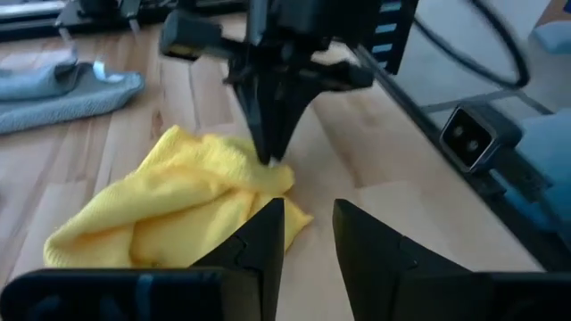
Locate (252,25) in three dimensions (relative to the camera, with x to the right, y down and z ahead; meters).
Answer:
(-0.025, -0.096, 0.200)

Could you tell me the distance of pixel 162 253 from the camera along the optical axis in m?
0.198

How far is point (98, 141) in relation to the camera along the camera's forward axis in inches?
11.78

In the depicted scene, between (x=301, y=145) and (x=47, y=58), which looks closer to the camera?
(x=301, y=145)

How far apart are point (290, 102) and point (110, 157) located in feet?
0.622

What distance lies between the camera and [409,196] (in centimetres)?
24.2

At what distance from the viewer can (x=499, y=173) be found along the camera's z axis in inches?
8.99

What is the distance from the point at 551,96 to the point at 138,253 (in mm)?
2085

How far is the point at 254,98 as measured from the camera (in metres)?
0.221

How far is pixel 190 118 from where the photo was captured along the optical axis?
0.321 m

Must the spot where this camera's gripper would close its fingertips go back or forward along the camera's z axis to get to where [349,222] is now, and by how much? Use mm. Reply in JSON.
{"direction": "back", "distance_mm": 26}

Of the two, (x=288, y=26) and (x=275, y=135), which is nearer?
(x=288, y=26)

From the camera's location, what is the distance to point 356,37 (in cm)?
20.8

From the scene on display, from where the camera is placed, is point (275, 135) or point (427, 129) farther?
point (427, 129)

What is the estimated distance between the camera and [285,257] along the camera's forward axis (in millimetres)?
209

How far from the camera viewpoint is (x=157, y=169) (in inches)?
8.50

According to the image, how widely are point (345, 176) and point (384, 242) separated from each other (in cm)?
19.0

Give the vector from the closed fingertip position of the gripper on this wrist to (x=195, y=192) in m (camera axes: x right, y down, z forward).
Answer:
(-0.077, 0.002, 0.100)

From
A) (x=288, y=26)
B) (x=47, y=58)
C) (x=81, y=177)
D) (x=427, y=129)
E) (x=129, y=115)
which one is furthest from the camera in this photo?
(x=47, y=58)

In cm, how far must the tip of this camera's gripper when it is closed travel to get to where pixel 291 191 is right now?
14.0

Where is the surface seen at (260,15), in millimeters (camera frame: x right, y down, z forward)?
(-18, -97, 189)

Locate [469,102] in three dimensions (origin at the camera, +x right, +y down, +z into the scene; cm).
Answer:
(15.1, -5.0, 23.7)

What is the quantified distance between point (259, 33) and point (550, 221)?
9.57 inches

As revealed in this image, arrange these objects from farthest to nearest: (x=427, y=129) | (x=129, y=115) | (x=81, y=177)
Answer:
(x=129, y=115)
(x=427, y=129)
(x=81, y=177)

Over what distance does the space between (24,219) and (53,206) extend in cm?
2.2

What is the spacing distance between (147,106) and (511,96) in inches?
74.44

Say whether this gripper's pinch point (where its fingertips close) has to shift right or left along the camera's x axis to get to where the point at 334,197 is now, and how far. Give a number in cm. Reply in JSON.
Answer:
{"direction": "right", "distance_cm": 2.9}
